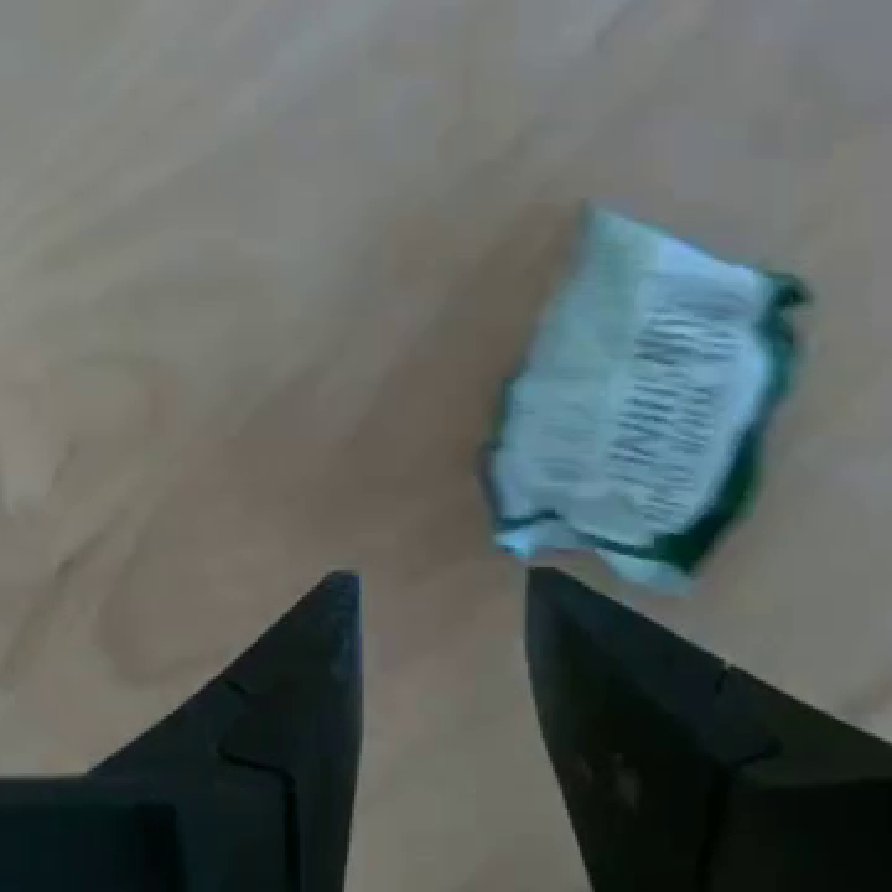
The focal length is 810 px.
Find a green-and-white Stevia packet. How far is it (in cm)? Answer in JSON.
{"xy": [645, 392], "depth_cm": 10.5}
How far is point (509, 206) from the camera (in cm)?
10.7
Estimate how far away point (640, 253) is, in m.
0.101
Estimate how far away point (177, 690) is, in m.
0.129
